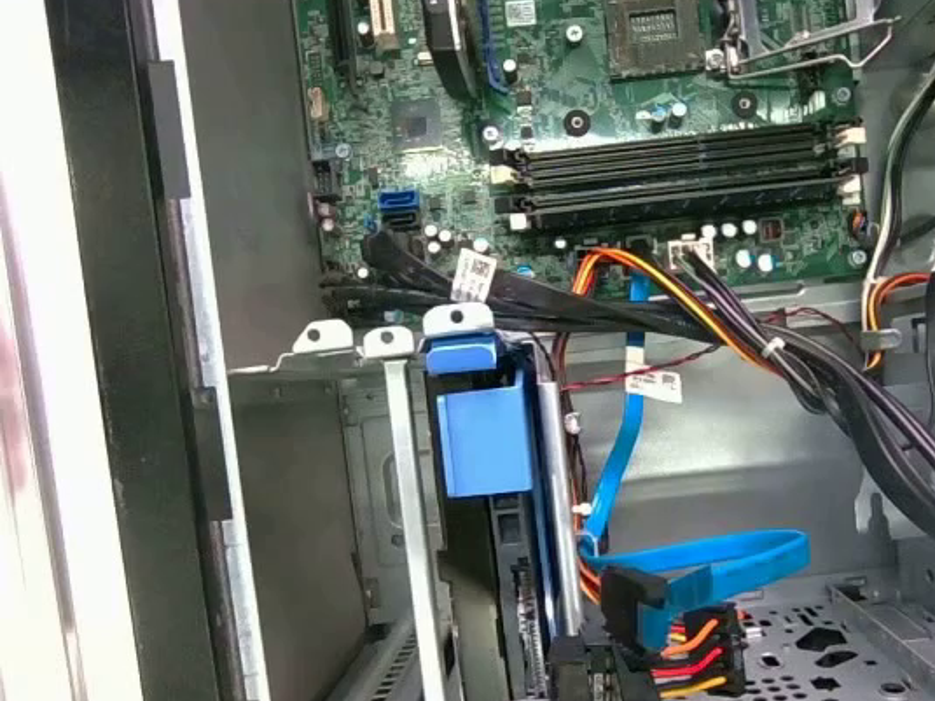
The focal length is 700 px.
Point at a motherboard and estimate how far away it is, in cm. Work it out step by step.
Pixel: (526, 119)
Edge pixels: (308, 131), (858, 131)
Span in pixels = 858 - 308 = 550 px
Physical span: about 23.9 cm
Distance = focal length * physical span / span in pixels = 700 * 23.9 / 550 = 30.4 cm
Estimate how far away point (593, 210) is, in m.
0.295
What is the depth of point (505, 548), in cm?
17.9
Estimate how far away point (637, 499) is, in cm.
33.1
